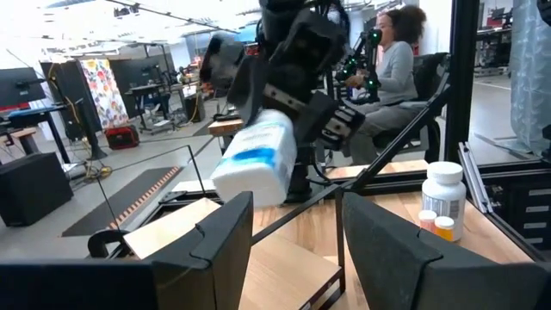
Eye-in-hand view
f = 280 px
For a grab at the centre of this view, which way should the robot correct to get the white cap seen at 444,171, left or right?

Right.

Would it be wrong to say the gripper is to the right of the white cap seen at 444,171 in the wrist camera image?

Yes.

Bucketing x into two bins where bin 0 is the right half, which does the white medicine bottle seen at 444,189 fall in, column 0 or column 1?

Column 0.

